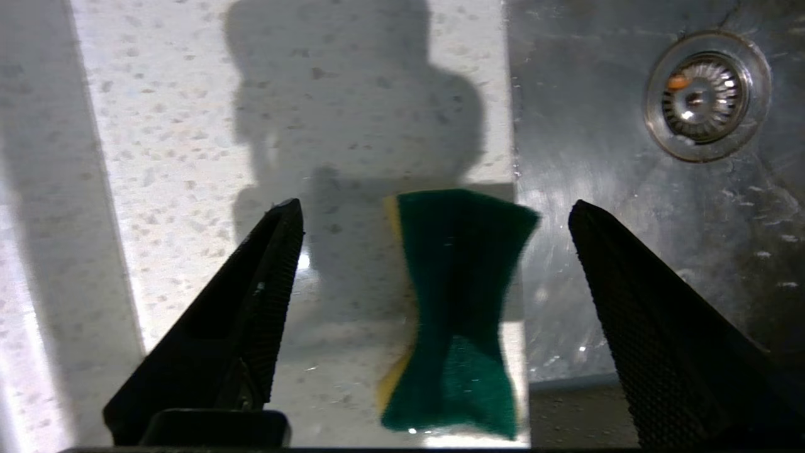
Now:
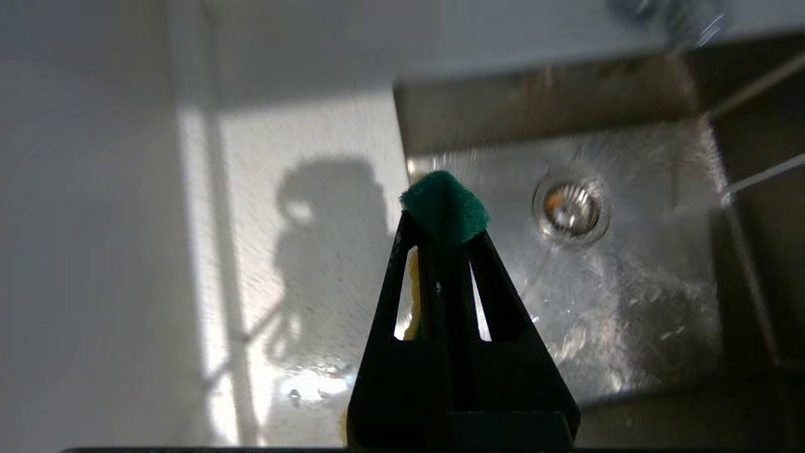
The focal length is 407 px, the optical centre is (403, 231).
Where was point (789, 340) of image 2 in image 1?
out of view
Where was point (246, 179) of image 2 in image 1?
out of view
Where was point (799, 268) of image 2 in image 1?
out of view
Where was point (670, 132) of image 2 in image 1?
out of view
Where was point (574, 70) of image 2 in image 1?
out of view
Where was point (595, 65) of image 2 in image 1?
out of view
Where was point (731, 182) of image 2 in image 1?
out of view
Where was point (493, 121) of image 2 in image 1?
out of view
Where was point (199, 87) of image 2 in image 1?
out of view
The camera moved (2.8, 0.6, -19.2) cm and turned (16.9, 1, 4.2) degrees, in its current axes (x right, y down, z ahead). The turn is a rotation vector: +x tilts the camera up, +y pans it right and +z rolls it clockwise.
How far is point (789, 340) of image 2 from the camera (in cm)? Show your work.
Same point in image 1: out of view, so can't triangulate
Depth ≈ 54.1 cm
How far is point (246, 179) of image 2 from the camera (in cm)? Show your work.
Same point in image 1: out of view, so can't triangulate
Depth ≈ 33.3 cm
